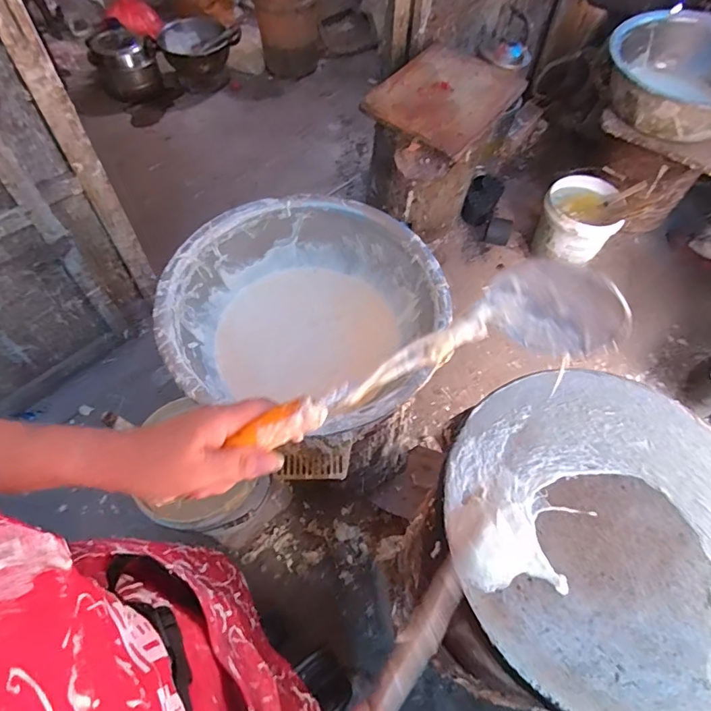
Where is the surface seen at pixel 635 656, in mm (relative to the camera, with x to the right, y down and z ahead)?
(258, 277, 438)

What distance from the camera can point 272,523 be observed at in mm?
1269

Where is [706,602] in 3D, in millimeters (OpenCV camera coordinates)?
(343, 241, 464)

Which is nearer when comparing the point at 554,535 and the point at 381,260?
the point at 554,535

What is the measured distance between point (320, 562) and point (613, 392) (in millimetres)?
913

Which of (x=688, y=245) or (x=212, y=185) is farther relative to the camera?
(x=212, y=185)

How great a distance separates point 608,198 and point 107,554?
187.6 centimetres

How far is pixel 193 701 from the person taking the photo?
1.130 feet

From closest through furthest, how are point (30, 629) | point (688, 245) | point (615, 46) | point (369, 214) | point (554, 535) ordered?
point (30, 629) → point (554, 535) → point (369, 214) → point (615, 46) → point (688, 245)

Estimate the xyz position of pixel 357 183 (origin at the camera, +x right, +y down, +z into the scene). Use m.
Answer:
(0.007, -0.719, 1.990)

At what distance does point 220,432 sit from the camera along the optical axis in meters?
0.341

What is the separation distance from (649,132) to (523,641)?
5.506 feet

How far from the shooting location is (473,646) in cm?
52.0

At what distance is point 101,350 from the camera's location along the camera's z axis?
1.514 metres

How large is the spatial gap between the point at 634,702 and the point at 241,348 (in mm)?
803

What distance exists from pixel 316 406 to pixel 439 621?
0.218 meters

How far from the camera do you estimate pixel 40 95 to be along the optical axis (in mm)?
1022

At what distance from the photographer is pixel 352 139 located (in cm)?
217.3

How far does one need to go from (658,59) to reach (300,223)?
5.266 feet

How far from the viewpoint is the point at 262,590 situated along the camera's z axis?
1.207 m

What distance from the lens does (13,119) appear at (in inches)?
40.86

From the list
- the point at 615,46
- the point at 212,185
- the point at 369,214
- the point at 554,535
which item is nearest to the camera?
the point at 554,535
